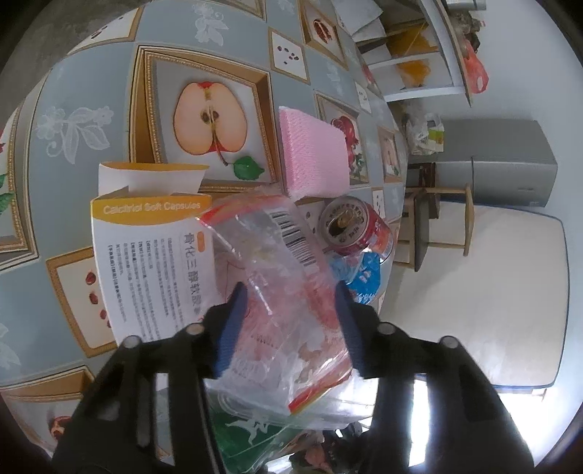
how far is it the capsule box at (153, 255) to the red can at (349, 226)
18.5 cm
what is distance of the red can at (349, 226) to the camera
22.8 cm
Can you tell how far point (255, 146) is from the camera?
17.9 cm
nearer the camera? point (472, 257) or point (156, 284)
point (156, 284)
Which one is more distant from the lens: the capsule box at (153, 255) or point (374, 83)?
point (374, 83)
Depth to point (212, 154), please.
14.9 cm
